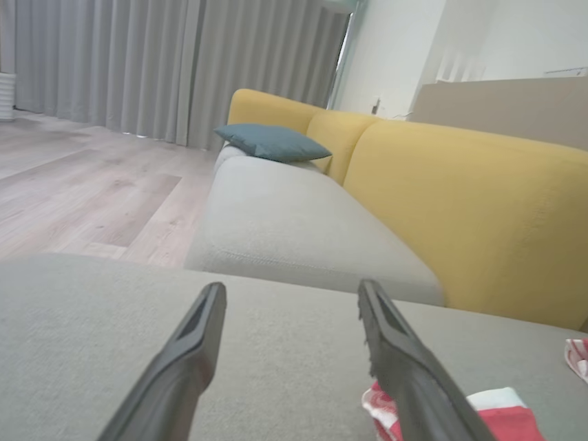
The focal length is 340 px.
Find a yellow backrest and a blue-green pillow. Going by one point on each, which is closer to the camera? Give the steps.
Yellow backrest: pixel (514, 210), depth ≈ 66.5 cm
Blue-green pillow: pixel (276, 143), depth ≈ 168.8 cm
Comparison: 66.5 < 168.8
Closer to the camera: yellow backrest
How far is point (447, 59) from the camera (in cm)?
171.3
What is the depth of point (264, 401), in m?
0.277
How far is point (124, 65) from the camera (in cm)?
318.5
